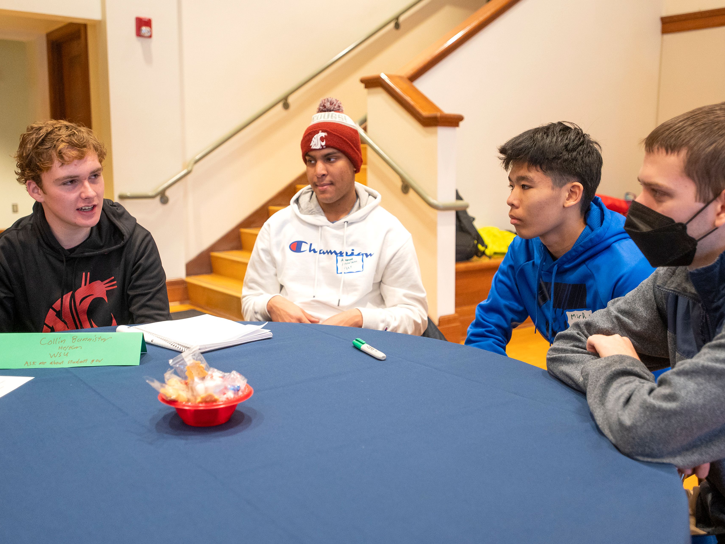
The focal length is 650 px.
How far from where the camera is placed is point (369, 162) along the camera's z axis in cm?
407

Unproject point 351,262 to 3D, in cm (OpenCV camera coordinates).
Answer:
(-4, -3, 220)

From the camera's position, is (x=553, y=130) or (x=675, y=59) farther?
(x=675, y=59)

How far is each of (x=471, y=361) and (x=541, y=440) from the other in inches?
16.4

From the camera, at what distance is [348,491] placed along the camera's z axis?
82 centimetres

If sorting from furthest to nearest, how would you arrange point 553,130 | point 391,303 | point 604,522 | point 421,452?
point 391,303
point 553,130
point 421,452
point 604,522

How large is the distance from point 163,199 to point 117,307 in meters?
2.63

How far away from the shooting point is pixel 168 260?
457 centimetres

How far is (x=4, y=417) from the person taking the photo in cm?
105

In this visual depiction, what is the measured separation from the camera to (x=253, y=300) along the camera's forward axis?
85.5 inches

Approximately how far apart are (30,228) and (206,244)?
2.92 metres

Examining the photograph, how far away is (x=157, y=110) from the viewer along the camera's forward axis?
434 centimetres

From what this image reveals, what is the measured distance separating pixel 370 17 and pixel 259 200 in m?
1.83

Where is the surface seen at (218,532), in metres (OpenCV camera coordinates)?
(-0.16, 0.29, 0.72)

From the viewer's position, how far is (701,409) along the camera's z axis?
0.89m

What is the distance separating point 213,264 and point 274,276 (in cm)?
264

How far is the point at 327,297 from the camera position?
7.18 feet

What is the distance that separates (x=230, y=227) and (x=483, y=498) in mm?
4325

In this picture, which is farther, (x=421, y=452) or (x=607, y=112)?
(x=607, y=112)

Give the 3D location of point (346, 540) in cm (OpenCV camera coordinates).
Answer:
(-2, 30, 71)

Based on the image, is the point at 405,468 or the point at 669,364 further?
the point at 669,364

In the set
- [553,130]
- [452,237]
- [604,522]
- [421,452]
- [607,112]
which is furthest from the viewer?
[607,112]

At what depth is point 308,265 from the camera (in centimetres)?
225
